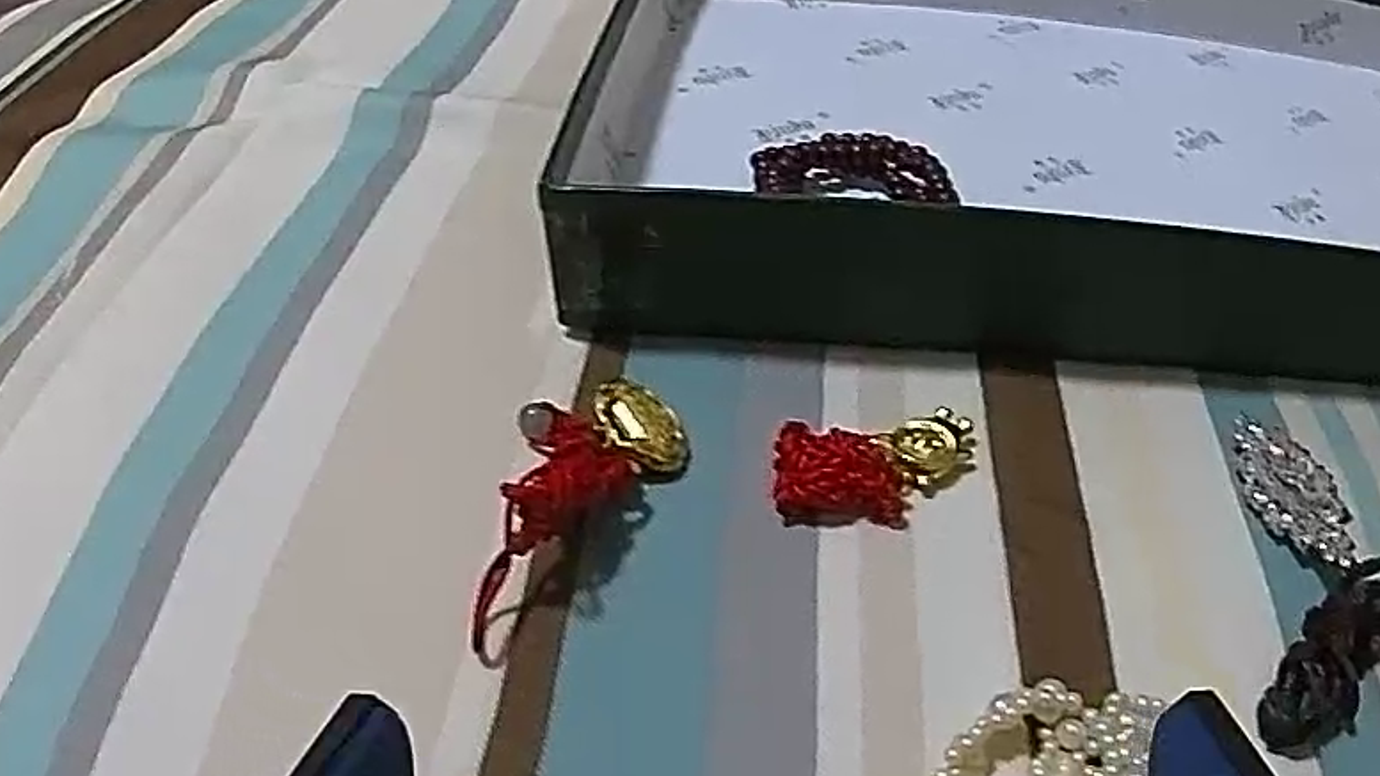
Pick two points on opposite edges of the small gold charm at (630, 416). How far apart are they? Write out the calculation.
True size ≈ 2.2 cm
Endpoints: (597, 388), (687, 464)
Size in pixels = √((687 - 597)² + (464 - 388)²) = 118 px
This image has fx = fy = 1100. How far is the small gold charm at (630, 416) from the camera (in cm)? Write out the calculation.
Distance from the camera = focal length × true size / size in pixels = 1100 × 2.2 / 118 = 20.5 cm
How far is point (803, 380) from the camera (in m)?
0.222
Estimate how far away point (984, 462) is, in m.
0.206
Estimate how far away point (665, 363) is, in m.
0.224
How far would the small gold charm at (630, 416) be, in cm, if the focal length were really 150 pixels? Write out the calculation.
Distance from the camera = focal length × true size / size in pixels = 150 × 2.2 / 118 = 2.8 cm
